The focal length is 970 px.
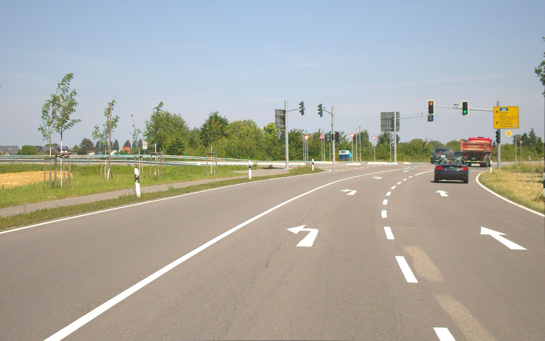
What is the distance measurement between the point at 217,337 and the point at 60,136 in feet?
164

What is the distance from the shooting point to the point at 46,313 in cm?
915

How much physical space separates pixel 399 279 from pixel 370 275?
0.51 meters

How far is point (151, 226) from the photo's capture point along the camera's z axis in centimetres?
2001

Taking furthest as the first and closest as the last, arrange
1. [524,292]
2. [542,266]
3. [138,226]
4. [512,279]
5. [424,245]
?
[138,226], [424,245], [542,266], [512,279], [524,292]

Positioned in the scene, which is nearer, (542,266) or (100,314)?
(100,314)

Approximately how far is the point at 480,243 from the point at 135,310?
29.7 feet

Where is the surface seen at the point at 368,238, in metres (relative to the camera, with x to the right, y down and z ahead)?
(1.78, 1.28, 17.66)

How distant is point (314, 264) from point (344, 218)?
9.46 m

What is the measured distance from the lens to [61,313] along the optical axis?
9.14 m

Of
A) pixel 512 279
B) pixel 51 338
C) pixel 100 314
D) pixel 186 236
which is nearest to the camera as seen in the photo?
pixel 51 338

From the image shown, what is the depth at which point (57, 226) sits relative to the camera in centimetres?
1963

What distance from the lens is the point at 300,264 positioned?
1334 cm

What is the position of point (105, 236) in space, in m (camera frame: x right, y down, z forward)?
(-2.97, 1.23, 17.49)

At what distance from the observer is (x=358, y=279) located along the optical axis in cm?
1188

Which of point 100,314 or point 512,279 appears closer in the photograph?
point 100,314

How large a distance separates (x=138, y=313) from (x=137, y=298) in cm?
92

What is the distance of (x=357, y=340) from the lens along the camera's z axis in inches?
317

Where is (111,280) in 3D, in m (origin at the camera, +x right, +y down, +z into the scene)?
(-1.87, 1.33, 11.46)

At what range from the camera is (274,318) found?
358 inches

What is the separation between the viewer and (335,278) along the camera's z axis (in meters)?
11.9

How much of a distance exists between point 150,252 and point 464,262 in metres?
4.66

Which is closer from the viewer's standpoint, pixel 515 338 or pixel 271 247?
pixel 515 338
